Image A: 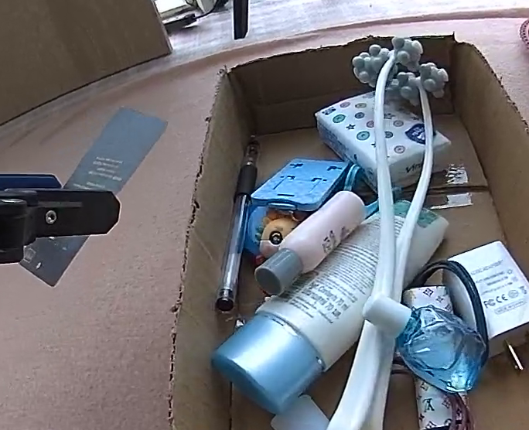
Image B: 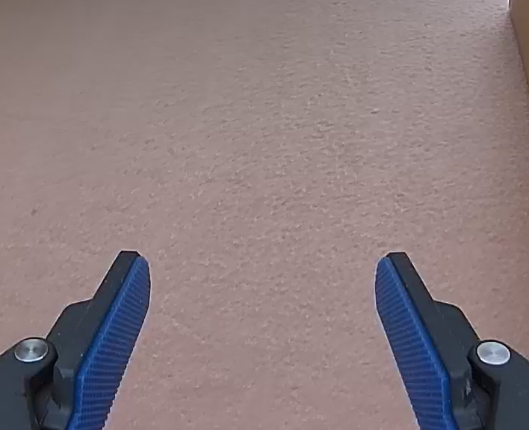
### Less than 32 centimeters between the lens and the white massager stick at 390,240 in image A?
Yep.

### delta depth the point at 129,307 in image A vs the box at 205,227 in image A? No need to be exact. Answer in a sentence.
The point at 129,307 in image A is farther from the camera than the box at 205,227 in image A by 4 centimeters.

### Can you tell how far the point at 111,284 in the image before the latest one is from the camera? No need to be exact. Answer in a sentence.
The point at 111,284 in the image before the latest one lies at roughly 30 centimeters from the camera.

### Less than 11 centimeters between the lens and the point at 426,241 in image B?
Nope.

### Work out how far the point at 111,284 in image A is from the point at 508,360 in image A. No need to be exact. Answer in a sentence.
Taking depth into account, the point at 111,284 in image A and the point at 508,360 in image A are 24 centimeters apart.

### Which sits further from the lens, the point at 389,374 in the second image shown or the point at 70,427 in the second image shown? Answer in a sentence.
Of the two, the point at 70,427 in the second image shown and the point at 389,374 in the second image shown, the farther is the point at 389,374 in the second image shown.

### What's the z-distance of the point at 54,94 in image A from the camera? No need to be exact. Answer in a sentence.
Seen from the camera, the point at 54,94 in image A lies at a depth of 54 centimeters.

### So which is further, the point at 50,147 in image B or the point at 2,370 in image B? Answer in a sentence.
As for the point at 50,147 in image B and the point at 2,370 in image B, the farther away is the point at 50,147 in image B.

